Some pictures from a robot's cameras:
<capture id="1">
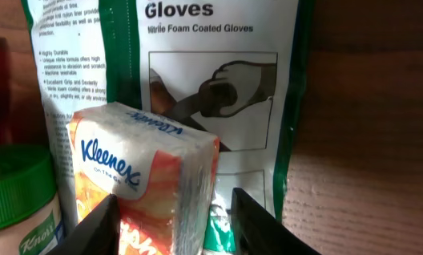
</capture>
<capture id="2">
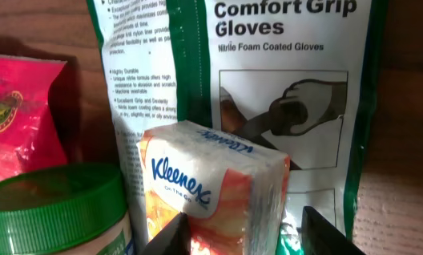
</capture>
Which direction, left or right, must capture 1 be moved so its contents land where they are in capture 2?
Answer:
right
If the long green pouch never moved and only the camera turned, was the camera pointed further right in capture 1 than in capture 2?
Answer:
yes
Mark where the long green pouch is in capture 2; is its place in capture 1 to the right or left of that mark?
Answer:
left
